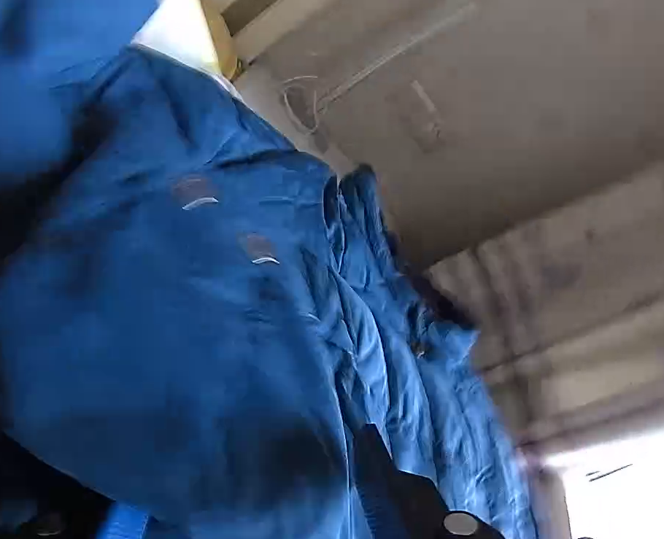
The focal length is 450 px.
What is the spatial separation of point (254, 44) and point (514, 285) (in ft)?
2.606

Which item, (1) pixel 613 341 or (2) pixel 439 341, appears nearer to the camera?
(2) pixel 439 341

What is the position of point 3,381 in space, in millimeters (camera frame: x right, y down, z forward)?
(-71, 23, 77)

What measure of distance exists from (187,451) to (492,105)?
115.4 centimetres

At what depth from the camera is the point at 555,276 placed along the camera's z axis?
0.954 metres

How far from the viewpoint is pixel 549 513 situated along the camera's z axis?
651mm

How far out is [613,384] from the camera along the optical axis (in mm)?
722

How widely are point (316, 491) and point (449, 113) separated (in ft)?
3.629

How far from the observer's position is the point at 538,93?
3.345ft

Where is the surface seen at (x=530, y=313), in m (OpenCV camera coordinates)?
(0.464, 0.089, 0.973)

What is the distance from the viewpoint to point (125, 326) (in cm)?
10.5

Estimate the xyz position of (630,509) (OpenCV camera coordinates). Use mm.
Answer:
(834, 586, 884)

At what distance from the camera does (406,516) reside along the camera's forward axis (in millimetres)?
81

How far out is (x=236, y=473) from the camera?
0.097 m

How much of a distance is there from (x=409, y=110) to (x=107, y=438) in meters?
1.101

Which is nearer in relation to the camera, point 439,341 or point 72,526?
point 72,526

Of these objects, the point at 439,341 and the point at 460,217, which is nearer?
the point at 439,341

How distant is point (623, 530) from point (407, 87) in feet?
4.093

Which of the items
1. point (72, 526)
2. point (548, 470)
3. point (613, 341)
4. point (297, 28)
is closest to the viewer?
point (72, 526)

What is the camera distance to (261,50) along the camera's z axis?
0.933m

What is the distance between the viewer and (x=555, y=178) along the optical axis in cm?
115.3

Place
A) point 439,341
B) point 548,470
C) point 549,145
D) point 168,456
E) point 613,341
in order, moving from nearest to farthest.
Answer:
point 168,456, point 439,341, point 548,470, point 613,341, point 549,145

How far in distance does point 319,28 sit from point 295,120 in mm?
239
